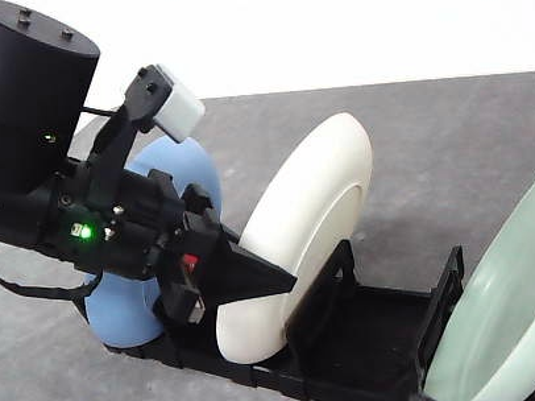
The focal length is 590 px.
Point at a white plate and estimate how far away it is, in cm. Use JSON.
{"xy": [309, 207], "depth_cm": 36.6}
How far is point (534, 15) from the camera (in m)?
0.636
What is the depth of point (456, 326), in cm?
44.2
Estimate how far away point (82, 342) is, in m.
0.642
